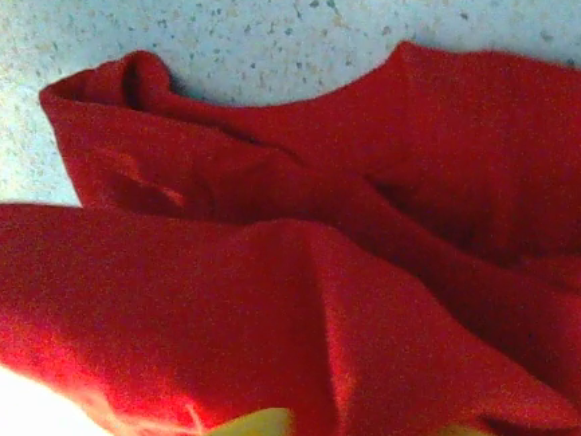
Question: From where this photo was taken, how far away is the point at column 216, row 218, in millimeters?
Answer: The point at column 216, row 218 sits about 208 mm away.

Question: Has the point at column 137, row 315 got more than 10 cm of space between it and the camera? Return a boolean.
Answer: True

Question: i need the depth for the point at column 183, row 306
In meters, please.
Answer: About 0.146 m.

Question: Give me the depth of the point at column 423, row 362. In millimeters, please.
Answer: 89 mm from the camera.

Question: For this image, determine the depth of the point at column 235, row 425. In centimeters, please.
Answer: About 8.3 cm from the camera.

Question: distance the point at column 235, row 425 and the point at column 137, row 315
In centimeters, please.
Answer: Estimated: 7.3 cm.

